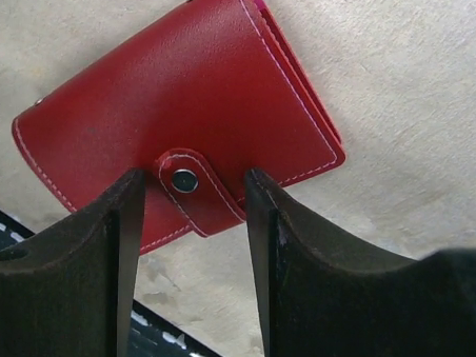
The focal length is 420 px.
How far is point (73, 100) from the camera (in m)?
0.147
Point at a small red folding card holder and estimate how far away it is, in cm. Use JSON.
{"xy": [205, 98], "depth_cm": 13.5}
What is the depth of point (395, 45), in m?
0.133
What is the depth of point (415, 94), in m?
0.137
